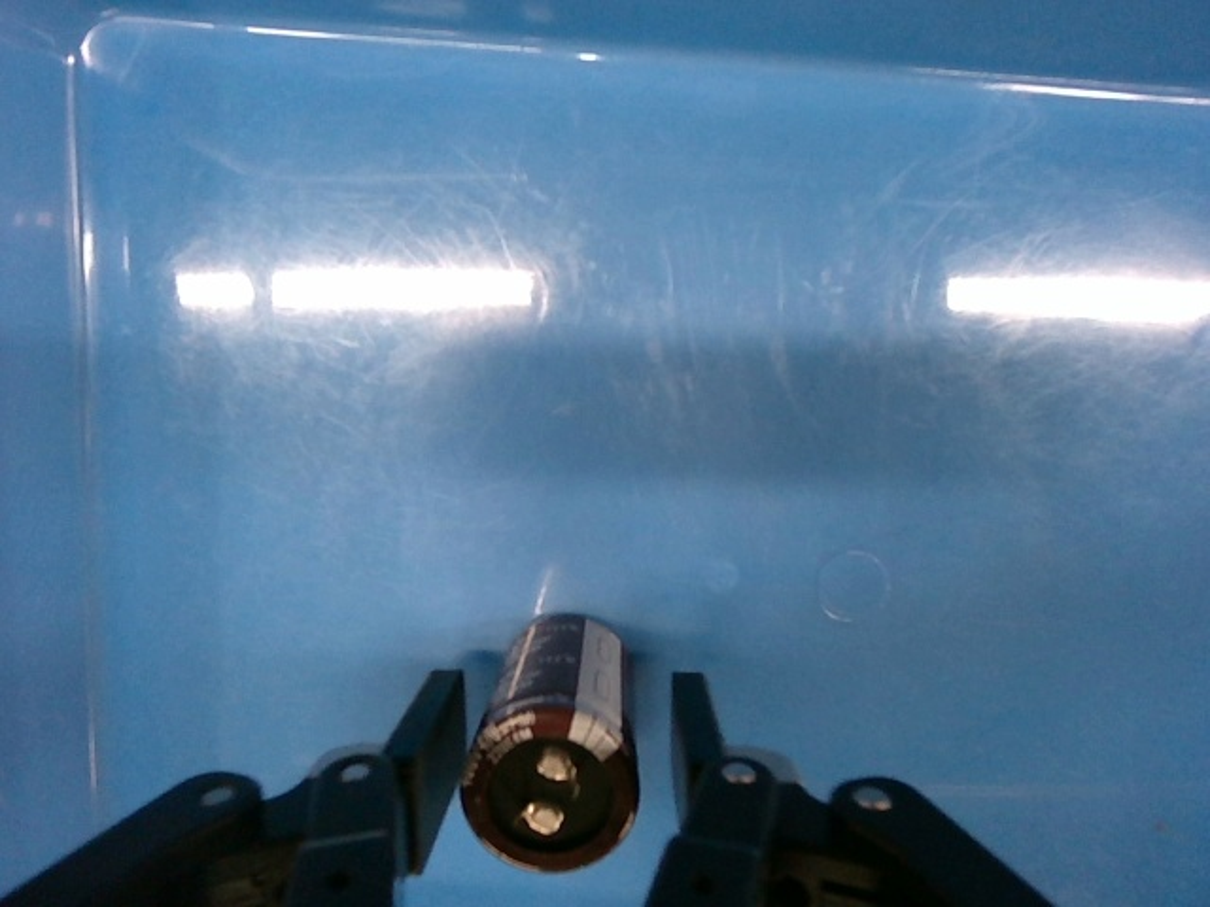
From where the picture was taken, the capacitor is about 124 mm away.
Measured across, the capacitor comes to 28 mm.
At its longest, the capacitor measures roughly 50 mm.
